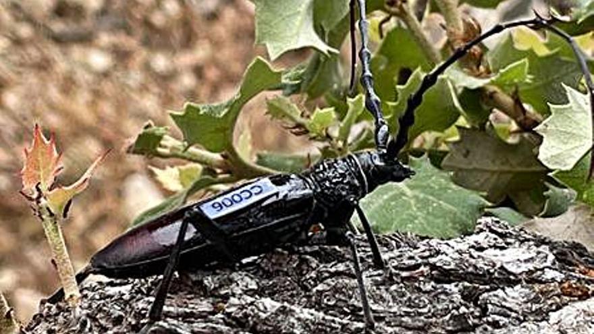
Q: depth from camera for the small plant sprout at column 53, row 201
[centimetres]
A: Approx. 23 centimetres.
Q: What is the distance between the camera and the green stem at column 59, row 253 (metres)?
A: Approx. 0.23 metres.
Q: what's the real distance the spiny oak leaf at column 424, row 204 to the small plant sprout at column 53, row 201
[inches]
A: Approx. 2 inches.
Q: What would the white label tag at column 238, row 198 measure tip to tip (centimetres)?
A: Approx. 1 centimetre.
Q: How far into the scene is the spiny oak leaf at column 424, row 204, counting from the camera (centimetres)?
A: Approx. 25 centimetres.
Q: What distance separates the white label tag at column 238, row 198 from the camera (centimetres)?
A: Approx. 23 centimetres.
